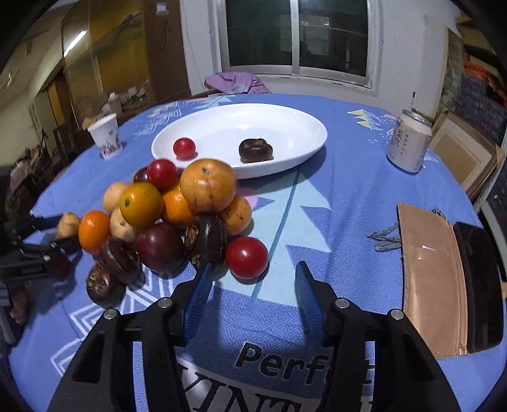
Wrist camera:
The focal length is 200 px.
Could the gripper sweep through the whole right half of the photo and hit the can at pixel 411,139? Yes.
If your eyes travel down the frame, which of the dark fruit at pixel 161,251 or the can at pixel 411,139 is the final one they meet? The dark fruit.
Reading the photo as a north-up map, which of the dark fruit at pixel 161,251 or the can at pixel 411,139 would you reach first when walking in from its southern edge? The dark fruit.
If a photographer sorted just the dark fruit at pixel 161,251 and the can at pixel 411,139 into near and far layers, would the dark fruit at pixel 161,251 go in the background or the foreground? The foreground.
Which side of the can at pixel 411,139 is the dark fruit at pixel 161,251 on, right or left? Left.
With x set to the cherry tomato at pixel 247,258's center column, would img[:, :x] contain the dark fruit at pixel 161,251's center? Yes.
